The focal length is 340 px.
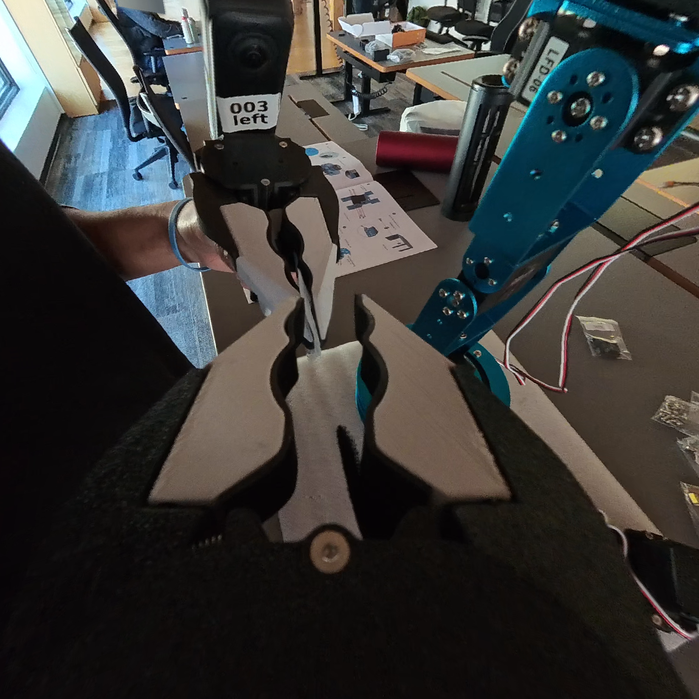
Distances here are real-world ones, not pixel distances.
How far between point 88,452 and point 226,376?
0.202m

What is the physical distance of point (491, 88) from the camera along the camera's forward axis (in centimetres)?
40.4

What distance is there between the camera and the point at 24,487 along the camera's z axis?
0.187 meters

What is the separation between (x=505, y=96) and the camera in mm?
409

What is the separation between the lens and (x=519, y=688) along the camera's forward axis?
42 millimetres

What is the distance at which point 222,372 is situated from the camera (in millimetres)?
91

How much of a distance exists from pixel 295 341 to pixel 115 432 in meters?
0.198

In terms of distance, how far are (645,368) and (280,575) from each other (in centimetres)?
46.4

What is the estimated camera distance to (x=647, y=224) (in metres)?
0.540

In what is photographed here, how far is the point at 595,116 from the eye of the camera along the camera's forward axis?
0.090 m

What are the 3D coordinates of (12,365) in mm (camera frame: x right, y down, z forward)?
(-193, 9, 187)

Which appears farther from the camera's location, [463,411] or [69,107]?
[69,107]

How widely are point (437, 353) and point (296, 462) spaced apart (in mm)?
50

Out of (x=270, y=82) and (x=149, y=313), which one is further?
(x=149, y=313)

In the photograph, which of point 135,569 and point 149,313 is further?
point 149,313

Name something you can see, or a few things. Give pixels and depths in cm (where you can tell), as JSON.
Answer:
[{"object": "bag", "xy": [311, 325]}, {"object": "loose servo", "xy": [672, 579], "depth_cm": 22.5}, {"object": "instruction sheet", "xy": [372, 217], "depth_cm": 54.6}, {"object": "black cylinder", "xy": [477, 146], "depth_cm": 45.8}, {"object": "red cylinder", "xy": [416, 149], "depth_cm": 60.5}]

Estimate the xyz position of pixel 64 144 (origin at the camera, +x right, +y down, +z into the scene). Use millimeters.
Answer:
(-2816, -2019, 3150)

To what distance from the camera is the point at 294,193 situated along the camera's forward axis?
0.725ft
